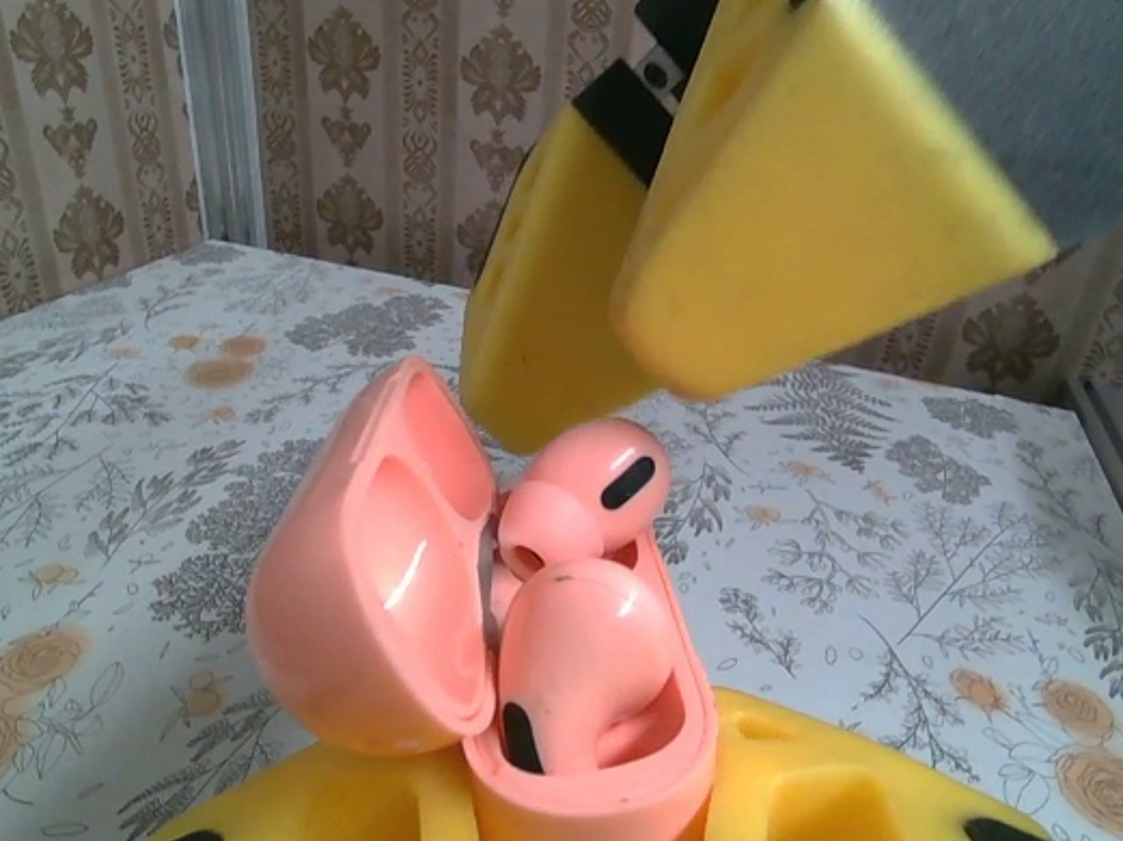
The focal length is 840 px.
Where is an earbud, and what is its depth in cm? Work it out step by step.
Pixel: (585, 660)
Edge pixels: (498, 667), (671, 667)
Apparent span = 671 - 498 = 173 px
Physical span ≈ 1.4 cm
Distance = focal length × physical span / apparent span = 840 × 1.4 / 173 = 6.8 cm
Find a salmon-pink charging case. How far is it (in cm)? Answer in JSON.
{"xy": [365, 611], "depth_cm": 5.5}
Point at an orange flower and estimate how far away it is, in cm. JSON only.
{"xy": [1108, 788], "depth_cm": 29.9}
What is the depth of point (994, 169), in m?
0.077
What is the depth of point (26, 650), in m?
0.312
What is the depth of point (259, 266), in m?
0.687
